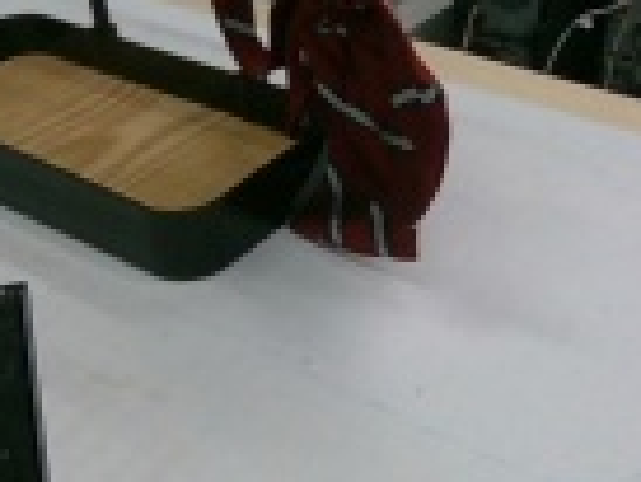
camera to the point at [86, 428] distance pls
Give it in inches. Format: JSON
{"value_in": 11.9}
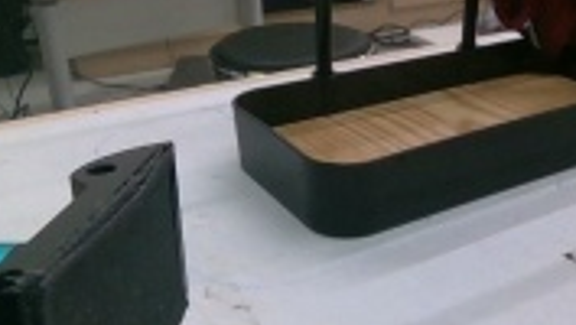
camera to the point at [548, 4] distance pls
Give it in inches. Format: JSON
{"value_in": 14.4}
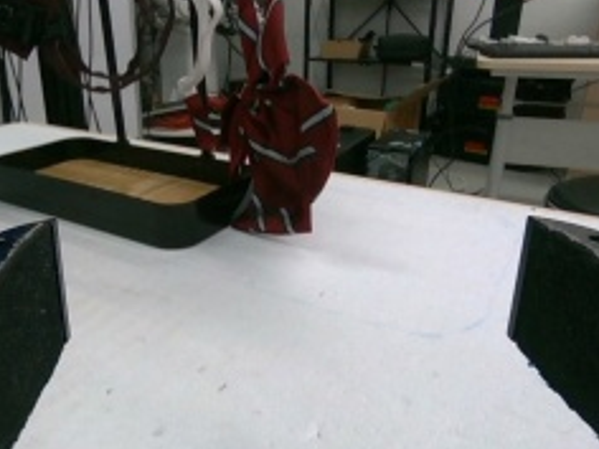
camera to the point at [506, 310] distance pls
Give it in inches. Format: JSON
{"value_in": 11.0}
